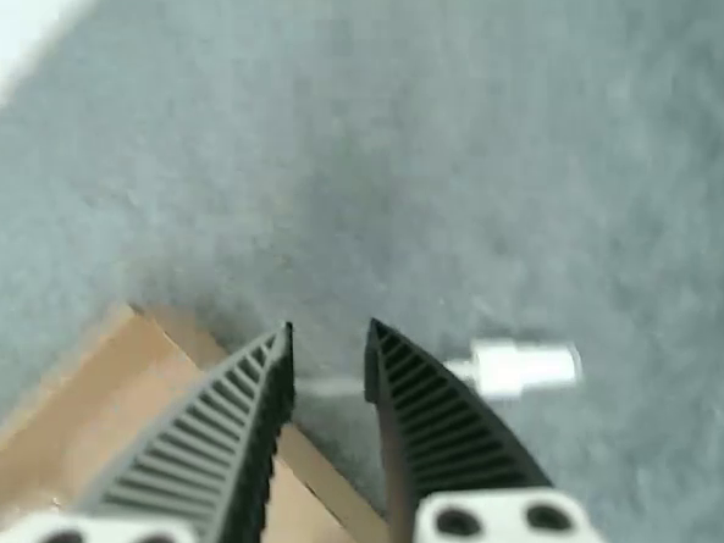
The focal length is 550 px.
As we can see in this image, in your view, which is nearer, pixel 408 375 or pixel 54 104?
pixel 408 375

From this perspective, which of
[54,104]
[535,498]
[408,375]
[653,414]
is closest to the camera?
[535,498]

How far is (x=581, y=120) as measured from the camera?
27.4 cm

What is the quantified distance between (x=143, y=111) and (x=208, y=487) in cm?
28.5

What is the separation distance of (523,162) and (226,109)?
164mm

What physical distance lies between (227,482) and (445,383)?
46 millimetres

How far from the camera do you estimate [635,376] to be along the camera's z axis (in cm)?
24.3

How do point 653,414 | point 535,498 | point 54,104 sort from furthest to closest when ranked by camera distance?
point 54,104 → point 653,414 → point 535,498

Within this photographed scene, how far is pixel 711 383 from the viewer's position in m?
0.24

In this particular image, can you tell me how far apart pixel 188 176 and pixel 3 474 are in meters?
0.17

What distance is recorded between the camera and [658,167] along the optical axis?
0.26 m

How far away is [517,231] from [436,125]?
0.229ft

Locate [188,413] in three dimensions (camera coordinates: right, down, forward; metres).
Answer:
(-0.032, 0.026, 0.099)

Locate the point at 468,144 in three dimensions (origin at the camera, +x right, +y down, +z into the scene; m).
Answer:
(0.054, -0.064, 0.280)

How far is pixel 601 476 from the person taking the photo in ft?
0.78

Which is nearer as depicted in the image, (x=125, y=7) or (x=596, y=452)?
(x=596, y=452)

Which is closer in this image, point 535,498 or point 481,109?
point 535,498

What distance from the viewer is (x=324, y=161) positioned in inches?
11.48

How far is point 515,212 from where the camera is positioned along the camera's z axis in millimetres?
268

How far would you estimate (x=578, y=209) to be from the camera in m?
0.26

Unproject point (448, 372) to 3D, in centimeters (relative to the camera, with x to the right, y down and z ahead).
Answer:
(1.8, 2.1, 11.2)

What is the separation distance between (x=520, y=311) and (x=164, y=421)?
0.635 ft

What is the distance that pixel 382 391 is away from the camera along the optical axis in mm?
112
